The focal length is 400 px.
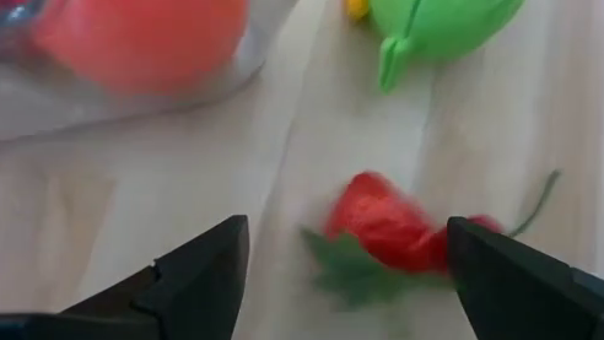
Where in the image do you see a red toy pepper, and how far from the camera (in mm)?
(389,227), 118 mm

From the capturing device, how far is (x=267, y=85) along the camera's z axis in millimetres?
132

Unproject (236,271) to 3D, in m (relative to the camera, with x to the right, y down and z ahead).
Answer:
(-0.015, 0.024, 0.093)

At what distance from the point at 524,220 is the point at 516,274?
0.079m

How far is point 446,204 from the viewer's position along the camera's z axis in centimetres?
13.7

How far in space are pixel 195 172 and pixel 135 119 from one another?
2.4 cm

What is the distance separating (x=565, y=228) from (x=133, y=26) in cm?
15.7

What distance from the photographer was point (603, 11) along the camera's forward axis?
0.549 feet

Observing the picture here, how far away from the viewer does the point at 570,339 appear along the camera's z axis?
6.2cm

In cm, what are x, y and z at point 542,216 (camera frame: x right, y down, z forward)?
(8.9, 1.7, 14.4)

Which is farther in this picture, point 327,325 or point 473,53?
point 473,53

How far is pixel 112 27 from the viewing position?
0.289 ft

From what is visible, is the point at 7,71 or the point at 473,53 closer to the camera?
the point at 7,71

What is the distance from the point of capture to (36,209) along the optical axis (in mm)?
113

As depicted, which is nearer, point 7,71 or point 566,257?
point 7,71

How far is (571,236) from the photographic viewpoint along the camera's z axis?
145 millimetres

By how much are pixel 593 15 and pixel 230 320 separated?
0.624 feet

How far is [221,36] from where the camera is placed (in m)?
0.102
